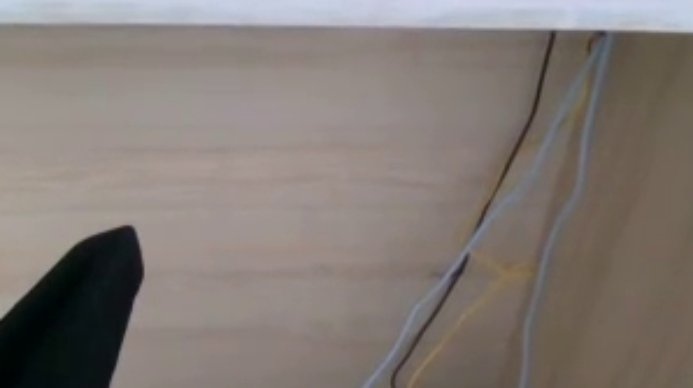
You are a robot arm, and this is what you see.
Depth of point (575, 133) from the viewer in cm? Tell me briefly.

About 89.1 centimeters.

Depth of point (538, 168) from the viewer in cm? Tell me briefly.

About 93.5 centimeters.

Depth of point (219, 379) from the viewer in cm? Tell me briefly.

About 118.4 centimeters.

